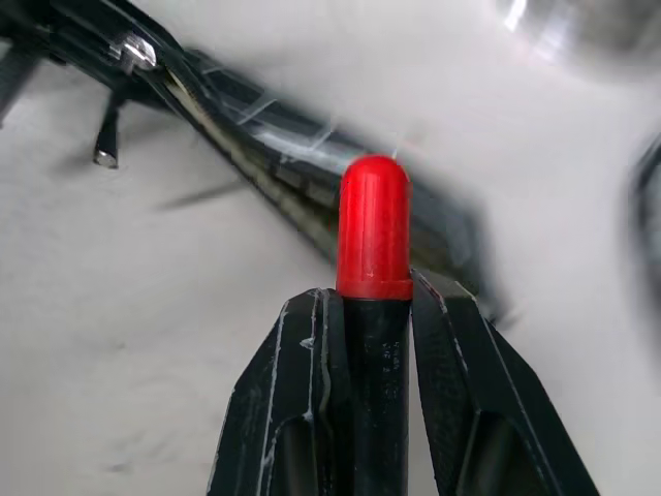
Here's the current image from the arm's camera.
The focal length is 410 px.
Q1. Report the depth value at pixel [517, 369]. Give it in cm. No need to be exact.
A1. 7

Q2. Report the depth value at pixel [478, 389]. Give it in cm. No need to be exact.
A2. 6

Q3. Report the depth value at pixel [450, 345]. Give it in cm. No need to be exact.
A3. 7

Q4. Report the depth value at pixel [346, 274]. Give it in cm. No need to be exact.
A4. 10

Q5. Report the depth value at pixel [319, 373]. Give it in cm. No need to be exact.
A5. 6

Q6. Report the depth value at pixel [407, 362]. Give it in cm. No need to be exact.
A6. 10

